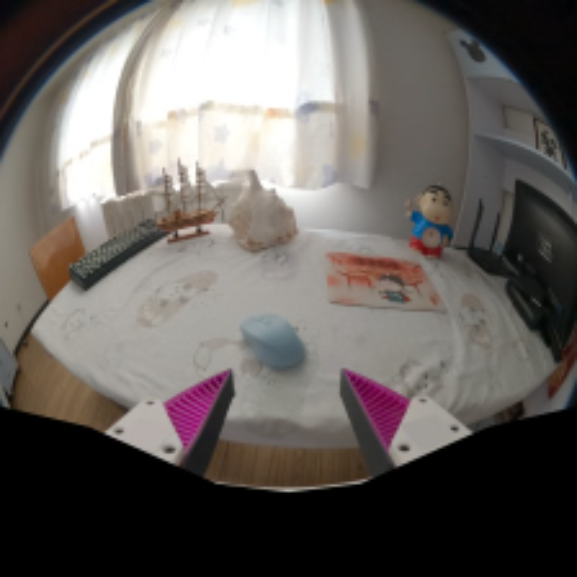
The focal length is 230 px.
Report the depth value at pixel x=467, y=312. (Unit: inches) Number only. 14.9
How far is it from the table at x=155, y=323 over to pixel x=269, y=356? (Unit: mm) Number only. 206
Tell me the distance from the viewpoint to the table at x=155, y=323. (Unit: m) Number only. 0.328
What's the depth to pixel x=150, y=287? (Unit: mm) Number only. 405
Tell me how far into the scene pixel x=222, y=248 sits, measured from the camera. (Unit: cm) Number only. 55.4
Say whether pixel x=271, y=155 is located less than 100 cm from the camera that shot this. yes
